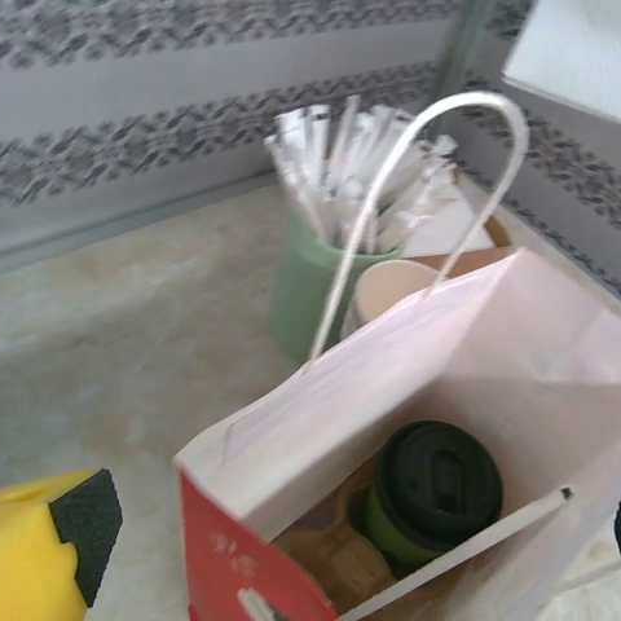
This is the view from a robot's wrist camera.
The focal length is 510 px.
Could you estimate how far the white bag located at <511, 355> is from the camera? Answer in inches. Format: JSON
Answer:
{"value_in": 12.5}
How close are the fingertips to the black lid, distance-wise? Answer in inches. Format: JSON
Answer:
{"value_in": 10.0}
In which lateral direction, left or right, does the white bag located at <511, 355> sit relative to the gripper? Format: JSON
Answer:
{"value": "right"}
